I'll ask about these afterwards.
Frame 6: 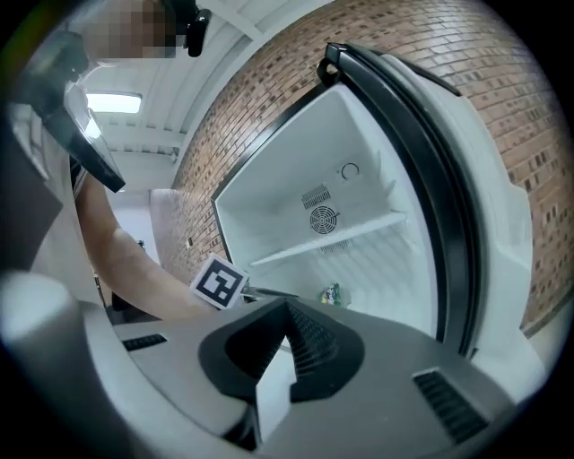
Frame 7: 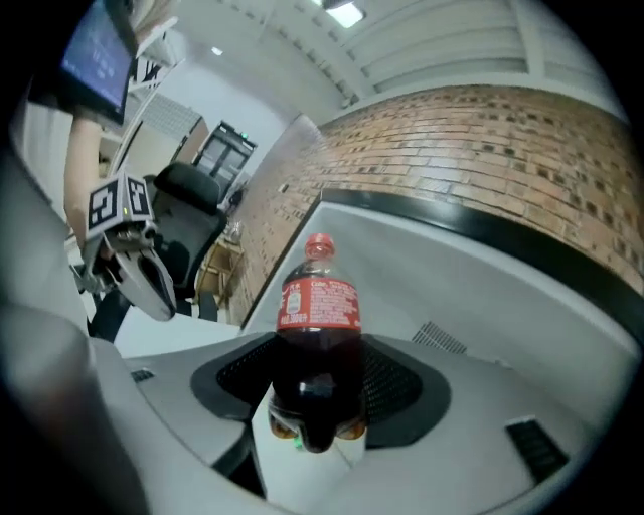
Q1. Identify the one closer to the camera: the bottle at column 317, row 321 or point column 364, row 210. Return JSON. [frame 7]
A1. {"answer": "bottle at column 317, row 321"}

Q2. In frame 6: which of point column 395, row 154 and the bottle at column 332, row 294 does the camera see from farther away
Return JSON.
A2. {"answer": "bottle at column 332, row 294"}

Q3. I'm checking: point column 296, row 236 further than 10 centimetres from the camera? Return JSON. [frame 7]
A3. {"answer": true}

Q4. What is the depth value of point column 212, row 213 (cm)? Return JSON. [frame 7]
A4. {"answer_cm": 68.9}

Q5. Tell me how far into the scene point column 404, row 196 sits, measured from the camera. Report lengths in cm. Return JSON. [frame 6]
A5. {"answer_cm": 12.7}

